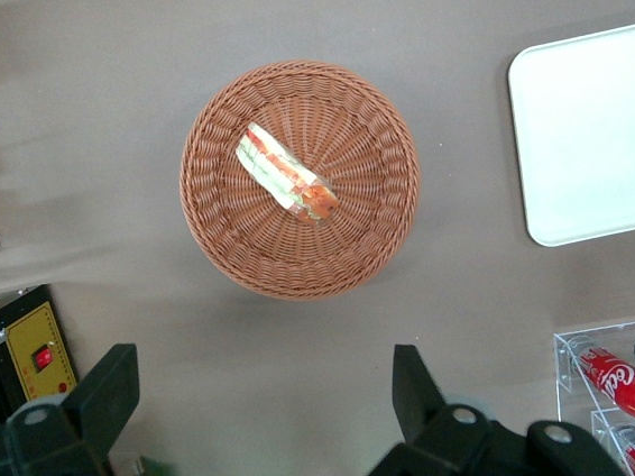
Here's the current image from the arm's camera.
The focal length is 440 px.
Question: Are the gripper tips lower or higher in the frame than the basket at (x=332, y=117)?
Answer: Lower.

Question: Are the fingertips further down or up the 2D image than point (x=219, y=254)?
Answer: Down.

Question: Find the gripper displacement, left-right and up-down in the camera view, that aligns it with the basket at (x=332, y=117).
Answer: 5.4 centimetres to the right / 10.7 centimetres up.

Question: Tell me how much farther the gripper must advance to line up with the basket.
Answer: 41.8 centimetres.

